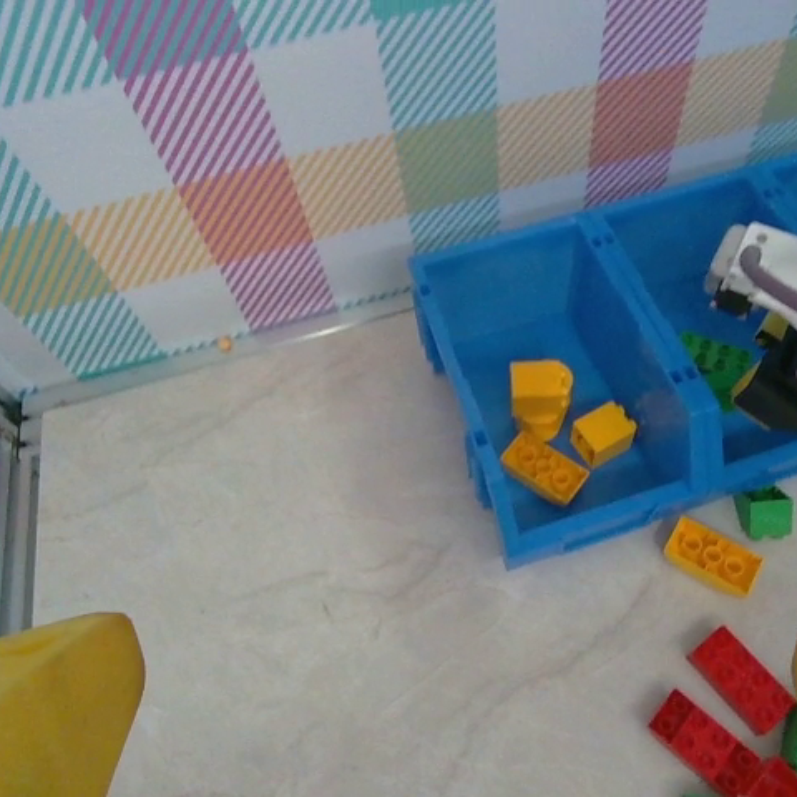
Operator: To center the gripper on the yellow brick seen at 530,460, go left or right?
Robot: right
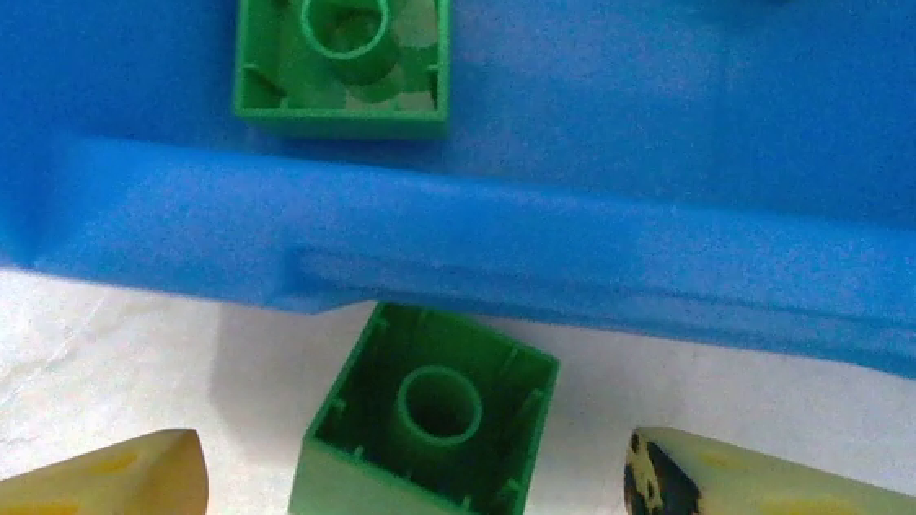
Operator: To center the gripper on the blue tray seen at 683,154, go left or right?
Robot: right
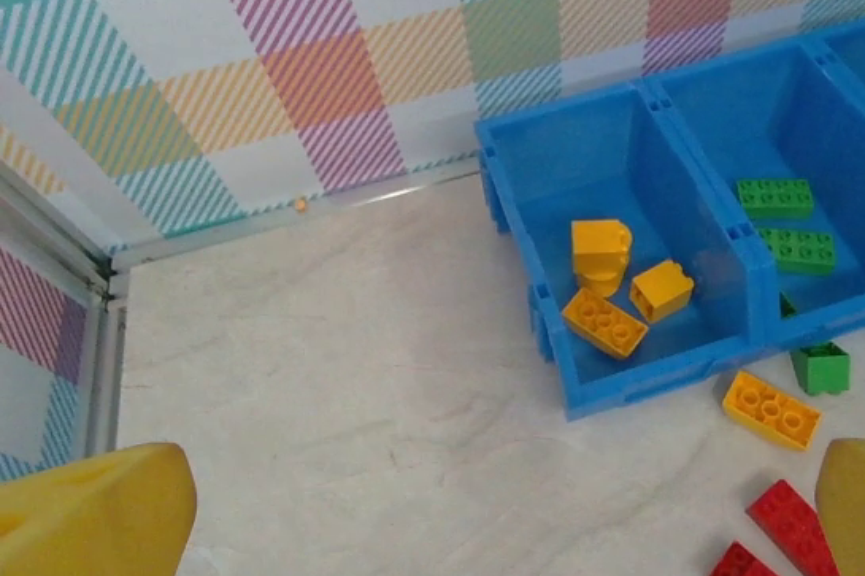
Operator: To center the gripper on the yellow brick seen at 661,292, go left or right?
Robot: right
